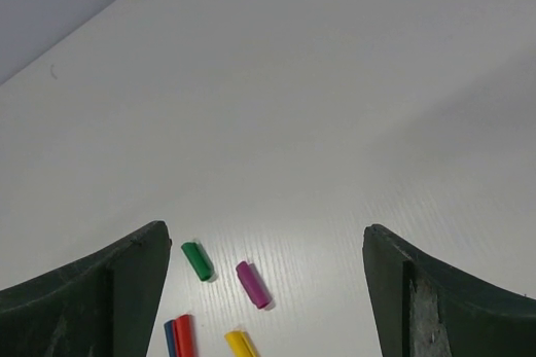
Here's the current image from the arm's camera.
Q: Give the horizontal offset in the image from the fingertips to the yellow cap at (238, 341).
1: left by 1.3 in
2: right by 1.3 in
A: 1
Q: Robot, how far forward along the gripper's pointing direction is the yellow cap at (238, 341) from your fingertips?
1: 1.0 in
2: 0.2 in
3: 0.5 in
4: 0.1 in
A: 1
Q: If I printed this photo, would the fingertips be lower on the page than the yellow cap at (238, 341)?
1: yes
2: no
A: 2
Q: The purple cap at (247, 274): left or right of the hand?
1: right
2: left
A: 2
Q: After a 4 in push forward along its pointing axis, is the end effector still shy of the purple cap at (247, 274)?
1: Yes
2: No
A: 2
